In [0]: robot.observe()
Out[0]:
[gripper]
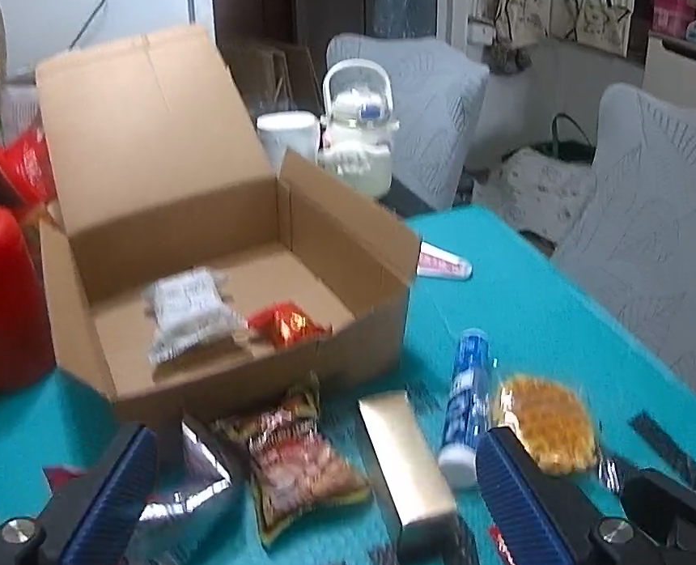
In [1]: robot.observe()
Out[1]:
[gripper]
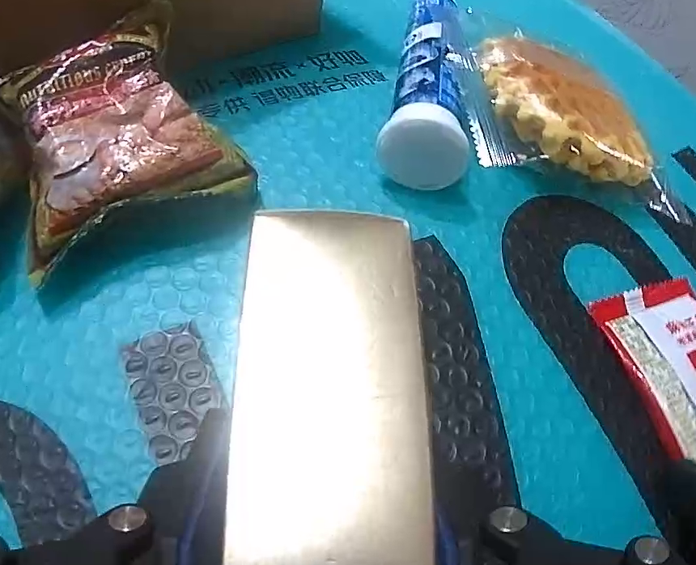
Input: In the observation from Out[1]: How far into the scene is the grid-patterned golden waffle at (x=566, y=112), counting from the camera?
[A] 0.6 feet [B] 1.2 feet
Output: [A]
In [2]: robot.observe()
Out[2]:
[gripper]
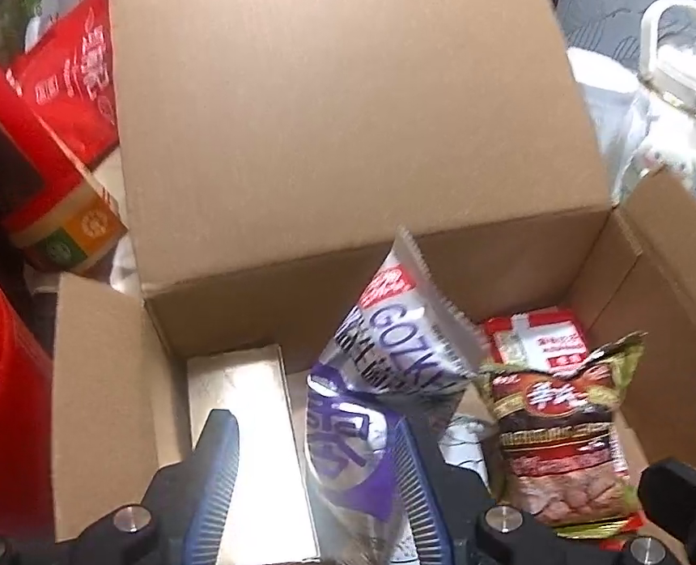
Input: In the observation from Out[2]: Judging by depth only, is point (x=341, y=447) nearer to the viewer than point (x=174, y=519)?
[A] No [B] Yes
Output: [A]
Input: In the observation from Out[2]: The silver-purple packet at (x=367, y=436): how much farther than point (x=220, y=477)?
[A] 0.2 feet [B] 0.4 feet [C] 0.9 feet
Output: [A]
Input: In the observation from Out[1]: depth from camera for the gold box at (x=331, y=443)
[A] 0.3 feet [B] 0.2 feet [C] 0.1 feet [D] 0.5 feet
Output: [A]
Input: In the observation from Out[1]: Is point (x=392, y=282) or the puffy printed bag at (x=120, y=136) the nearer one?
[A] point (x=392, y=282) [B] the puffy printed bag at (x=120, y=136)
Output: [A]
